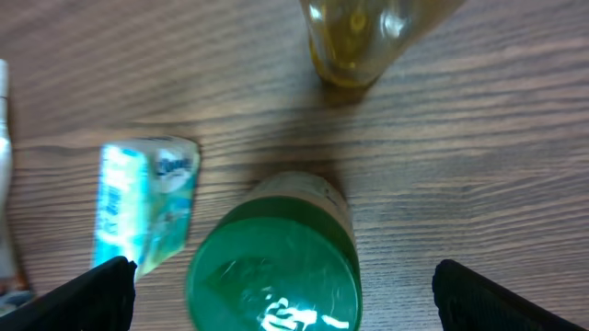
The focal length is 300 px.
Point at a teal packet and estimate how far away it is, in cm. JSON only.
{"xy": [148, 165], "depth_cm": 14.1}
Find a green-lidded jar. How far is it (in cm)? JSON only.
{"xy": [272, 280], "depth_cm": 10.6}
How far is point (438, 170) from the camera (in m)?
0.173
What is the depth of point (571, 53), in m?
0.155
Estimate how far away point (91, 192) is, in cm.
20.4
